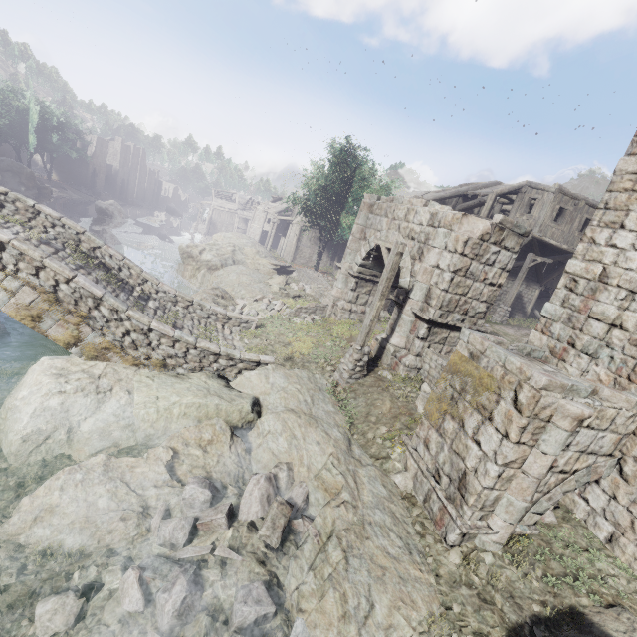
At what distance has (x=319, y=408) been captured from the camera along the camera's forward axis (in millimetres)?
9391

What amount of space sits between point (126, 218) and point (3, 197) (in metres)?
41.5

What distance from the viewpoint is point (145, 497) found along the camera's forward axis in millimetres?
6156

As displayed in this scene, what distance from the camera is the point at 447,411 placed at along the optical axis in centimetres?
675

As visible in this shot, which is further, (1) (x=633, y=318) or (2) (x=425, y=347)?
(2) (x=425, y=347)

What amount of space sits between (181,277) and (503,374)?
2317 cm

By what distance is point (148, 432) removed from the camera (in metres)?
7.73

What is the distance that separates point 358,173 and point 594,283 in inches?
1096

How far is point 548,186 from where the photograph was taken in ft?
63.7

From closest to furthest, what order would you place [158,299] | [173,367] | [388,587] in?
1. [388,587]
2. [173,367]
3. [158,299]

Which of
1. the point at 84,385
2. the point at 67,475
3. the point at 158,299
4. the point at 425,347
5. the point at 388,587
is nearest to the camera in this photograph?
the point at 388,587

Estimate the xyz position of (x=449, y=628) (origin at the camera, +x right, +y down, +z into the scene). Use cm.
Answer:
(201, 477, 490)

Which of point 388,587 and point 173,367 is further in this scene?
point 173,367

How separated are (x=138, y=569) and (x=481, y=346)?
6.97 m

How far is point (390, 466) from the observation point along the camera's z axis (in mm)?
7840

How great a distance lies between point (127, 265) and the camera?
468 inches

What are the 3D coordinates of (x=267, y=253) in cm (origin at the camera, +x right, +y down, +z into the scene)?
(-539, -686, 3350)

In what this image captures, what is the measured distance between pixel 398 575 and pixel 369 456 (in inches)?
115

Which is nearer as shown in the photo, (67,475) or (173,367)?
(67,475)

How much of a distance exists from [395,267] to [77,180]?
74.8 m

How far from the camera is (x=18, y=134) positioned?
43.9 meters

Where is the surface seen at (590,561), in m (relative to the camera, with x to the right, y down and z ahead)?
(4.86, 4.35, 5.69)

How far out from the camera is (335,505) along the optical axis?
641 cm
